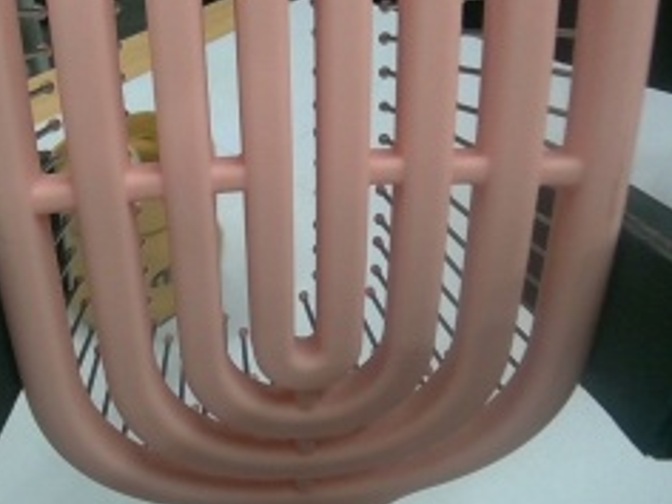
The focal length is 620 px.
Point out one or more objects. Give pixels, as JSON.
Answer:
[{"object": "pink hairbrush", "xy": [303, 220]}]

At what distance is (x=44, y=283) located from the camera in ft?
0.243

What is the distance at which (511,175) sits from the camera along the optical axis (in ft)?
0.243

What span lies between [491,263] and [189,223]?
0.037m

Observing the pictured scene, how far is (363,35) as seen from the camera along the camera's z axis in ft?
0.222

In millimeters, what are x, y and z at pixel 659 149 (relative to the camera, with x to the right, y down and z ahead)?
(223, -72, 455)

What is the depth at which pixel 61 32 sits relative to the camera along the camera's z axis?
0.063 m

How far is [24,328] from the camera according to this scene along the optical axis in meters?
0.075

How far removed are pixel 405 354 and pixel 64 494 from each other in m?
0.203

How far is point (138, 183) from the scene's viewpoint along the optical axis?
6.8cm

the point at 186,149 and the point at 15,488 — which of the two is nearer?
the point at 186,149

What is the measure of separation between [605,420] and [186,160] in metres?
0.268

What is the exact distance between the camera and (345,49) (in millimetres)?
68

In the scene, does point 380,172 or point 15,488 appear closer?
point 380,172

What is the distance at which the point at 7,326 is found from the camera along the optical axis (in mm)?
77

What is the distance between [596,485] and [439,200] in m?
0.230

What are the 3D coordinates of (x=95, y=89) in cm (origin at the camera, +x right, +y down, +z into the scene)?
(-2.6, -1.8, 6.4)

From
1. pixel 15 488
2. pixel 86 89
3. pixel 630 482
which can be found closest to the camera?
pixel 86 89
